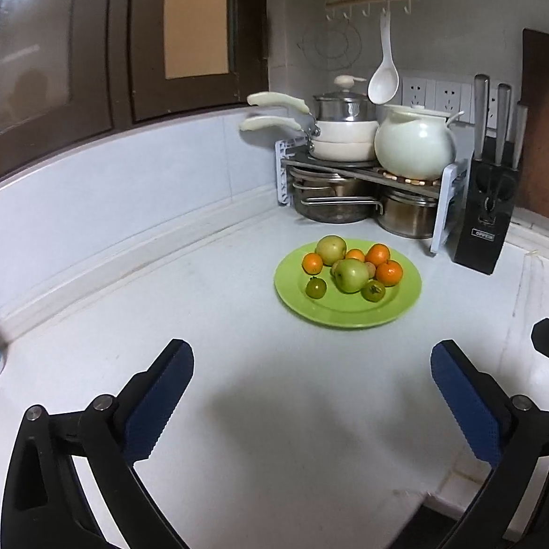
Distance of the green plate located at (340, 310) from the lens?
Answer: I'd say 38.5 centimetres.
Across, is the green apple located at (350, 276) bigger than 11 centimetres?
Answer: no
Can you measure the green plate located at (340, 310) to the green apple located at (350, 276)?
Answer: roughly 5.1 centimetres
